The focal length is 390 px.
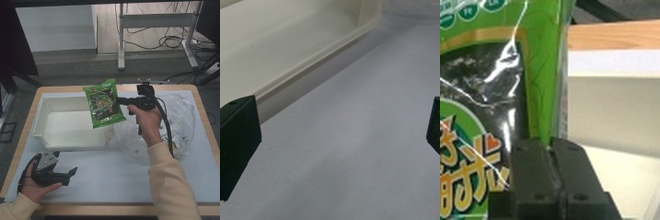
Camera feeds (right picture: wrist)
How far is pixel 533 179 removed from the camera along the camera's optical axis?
0.286ft

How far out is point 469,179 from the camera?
0.134 m

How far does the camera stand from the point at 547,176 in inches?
3.52

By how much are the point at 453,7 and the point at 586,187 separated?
9.7 centimetres

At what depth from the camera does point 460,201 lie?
13.5 cm

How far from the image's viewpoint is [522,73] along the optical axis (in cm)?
12.9

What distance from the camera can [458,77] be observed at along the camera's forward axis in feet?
0.476

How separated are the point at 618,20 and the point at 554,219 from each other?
1.415 m

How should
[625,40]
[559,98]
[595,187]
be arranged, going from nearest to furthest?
[595,187], [559,98], [625,40]

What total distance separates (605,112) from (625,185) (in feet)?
0.193

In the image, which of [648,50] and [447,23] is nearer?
[447,23]

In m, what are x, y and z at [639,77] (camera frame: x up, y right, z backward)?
(0.020, 0.056, -0.257)

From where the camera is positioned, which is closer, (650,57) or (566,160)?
(566,160)

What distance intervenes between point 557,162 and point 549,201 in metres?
0.019

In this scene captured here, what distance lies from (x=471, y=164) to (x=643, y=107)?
168 millimetres

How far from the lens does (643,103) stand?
0.272 metres

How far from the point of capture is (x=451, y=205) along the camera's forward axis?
138mm

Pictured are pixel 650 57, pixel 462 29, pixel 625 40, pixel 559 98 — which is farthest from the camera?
pixel 625 40

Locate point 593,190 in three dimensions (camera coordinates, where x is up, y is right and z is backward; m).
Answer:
(-0.018, 0.009, -0.084)

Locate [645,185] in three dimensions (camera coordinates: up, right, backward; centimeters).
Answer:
(-5.8, 7.1, -29.6)

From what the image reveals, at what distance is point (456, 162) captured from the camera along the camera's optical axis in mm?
140

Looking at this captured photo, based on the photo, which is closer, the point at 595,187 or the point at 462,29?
the point at 595,187

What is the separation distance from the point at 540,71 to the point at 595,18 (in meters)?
1.391
